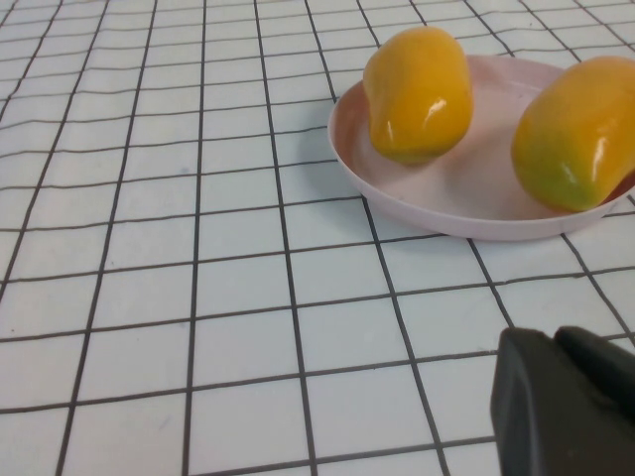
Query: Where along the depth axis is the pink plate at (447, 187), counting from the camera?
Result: roughly 35.1 cm
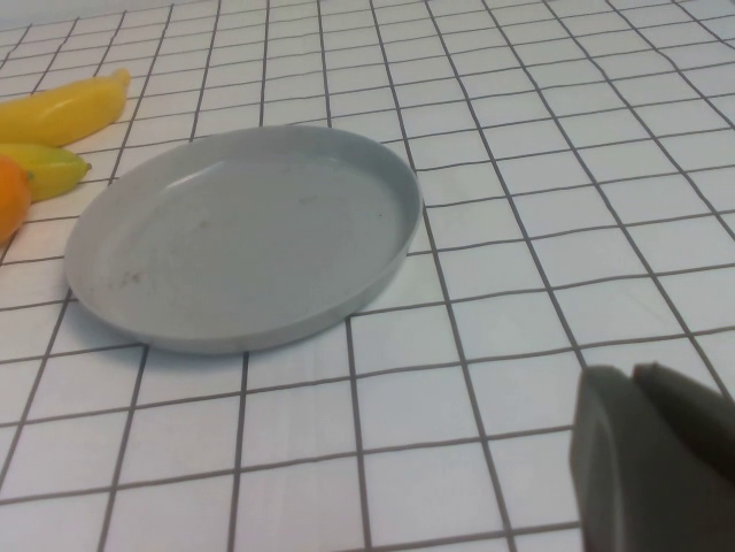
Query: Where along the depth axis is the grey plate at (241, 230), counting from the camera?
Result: roughly 39.6 cm
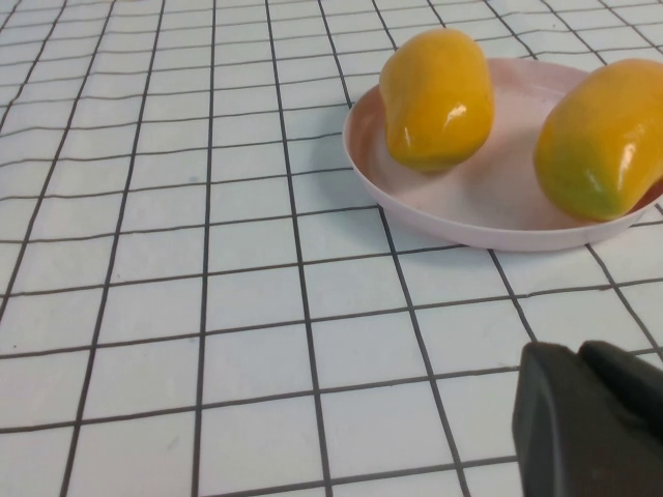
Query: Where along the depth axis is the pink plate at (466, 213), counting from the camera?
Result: roughly 34.0 cm
